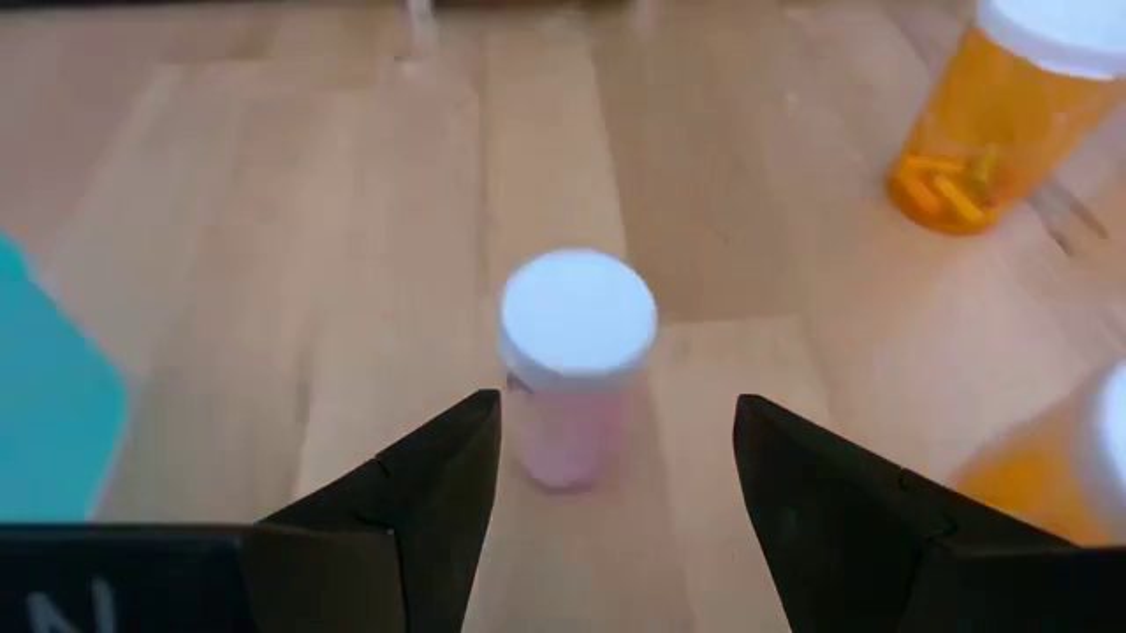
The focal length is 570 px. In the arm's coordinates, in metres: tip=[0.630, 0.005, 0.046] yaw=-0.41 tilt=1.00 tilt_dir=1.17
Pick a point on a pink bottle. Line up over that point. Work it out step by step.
Pink bottle: pixel (574, 366)
Going straight down, the gripper lands at: (621, 421)
Error right in the picture ≈ -0.008 m
Error up in the picture ≈ 0.002 m
Picture right, in the arm's axes = (cos(yaw), sin(yaw)) = (cos(-0.41), sin(-0.41)) = (0.917, -0.399)
Picture up, in the arm's axes = (-sin(yaw), cos(yaw)) = (0.399, 0.917)
Move = error right × picture right + error up × picture up = -0.008 × (0.917, -0.399) + 0.002 × (0.399, 0.917) = (-0.007, 0.005) m
Goal = tip + move = (0.630, 0.005) + (-0.007, 0.005) = (0.623, 0.010) m
Distance to move = √((-0.007)² + 0.005²) = 0.009 m
Already lined up (within 0.02 m)? 0.009 < 0.02, so yes
